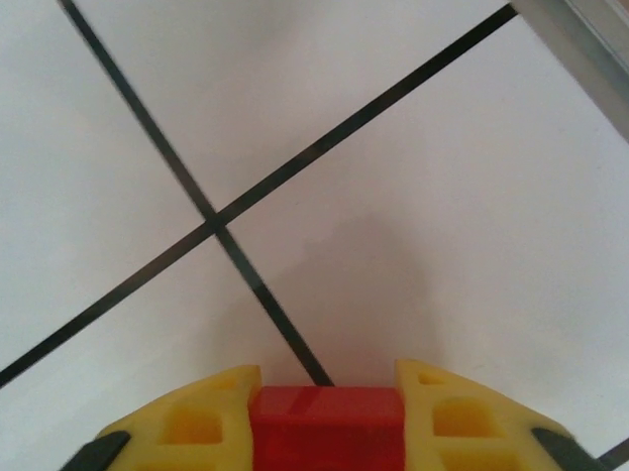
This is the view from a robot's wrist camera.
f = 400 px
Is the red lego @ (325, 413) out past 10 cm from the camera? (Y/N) N
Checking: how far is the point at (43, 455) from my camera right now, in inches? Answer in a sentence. The point at (43, 455) is at a depth of 4.1 in.
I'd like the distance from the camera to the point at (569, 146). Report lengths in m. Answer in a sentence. The range from the camera to the point at (569, 146) is 0.096 m.
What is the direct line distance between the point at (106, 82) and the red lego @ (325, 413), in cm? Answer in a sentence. The distance from the point at (106, 82) to the red lego @ (325, 413) is 10.2 cm.
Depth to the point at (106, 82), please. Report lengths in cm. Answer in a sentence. Looking through the camera, the point at (106, 82) is about 10.9 cm away.
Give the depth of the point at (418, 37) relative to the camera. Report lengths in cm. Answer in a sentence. The point at (418, 37) sits 10.2 cm from the camera.
